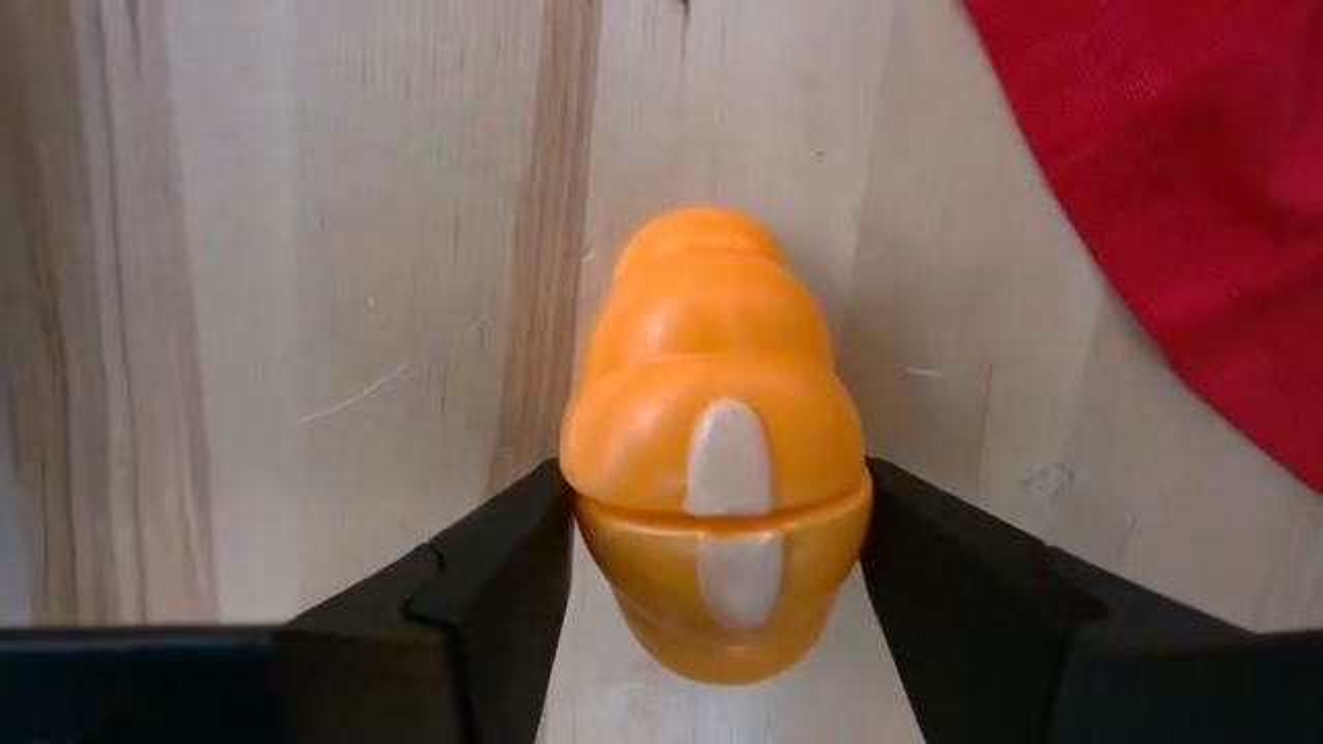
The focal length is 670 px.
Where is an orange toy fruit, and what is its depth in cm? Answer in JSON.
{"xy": [714, 468], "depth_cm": 8.1}
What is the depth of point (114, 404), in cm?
10.9
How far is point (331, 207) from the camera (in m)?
0.104
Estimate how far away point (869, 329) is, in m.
0.114
